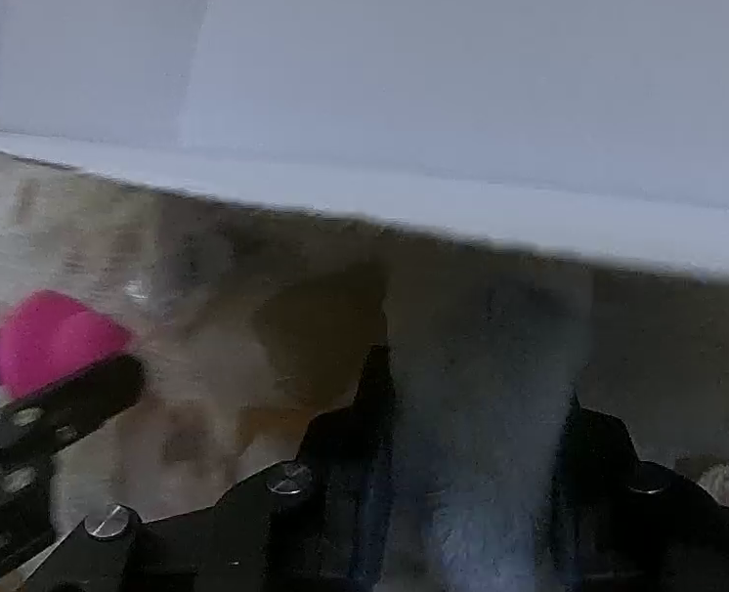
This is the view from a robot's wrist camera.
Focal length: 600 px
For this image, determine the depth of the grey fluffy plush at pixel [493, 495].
Roughly 3.6 inches.
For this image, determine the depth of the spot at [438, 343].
Roughly 4.4 inches.
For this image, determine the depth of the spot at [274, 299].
Roughly 7.6 inches.
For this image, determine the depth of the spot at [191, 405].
Roughly 8.0 inches.
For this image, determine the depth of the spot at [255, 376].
Roughly 7.6 inches.
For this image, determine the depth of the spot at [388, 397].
Roughly 4.3 inches.
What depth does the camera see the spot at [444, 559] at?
About 3.6 inches.
